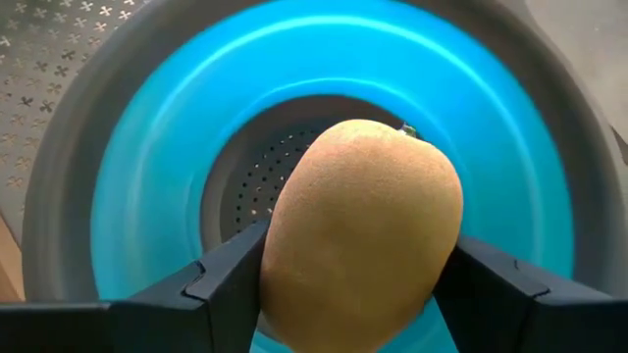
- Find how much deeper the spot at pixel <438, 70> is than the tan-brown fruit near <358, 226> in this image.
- 7.5 centimeters
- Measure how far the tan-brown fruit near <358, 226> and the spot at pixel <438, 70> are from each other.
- 10.7 centimeters
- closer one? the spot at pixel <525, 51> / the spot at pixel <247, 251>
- the spot at pixel <247, 251>
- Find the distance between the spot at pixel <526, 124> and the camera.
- 13.3 centimeters
